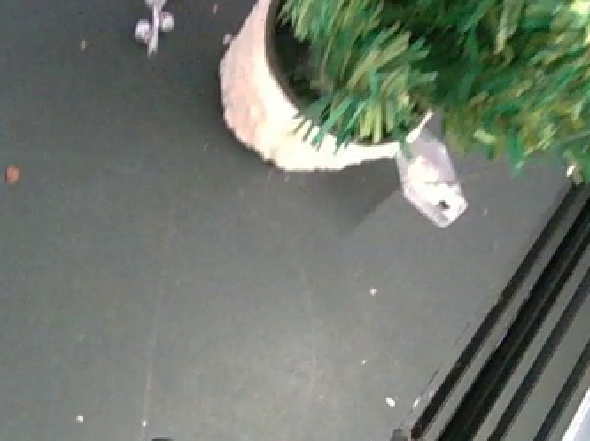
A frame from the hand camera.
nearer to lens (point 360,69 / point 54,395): Point 360,69
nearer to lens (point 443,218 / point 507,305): Point 443,218
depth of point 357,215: 40.2 cm
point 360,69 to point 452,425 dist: 26.8 cm
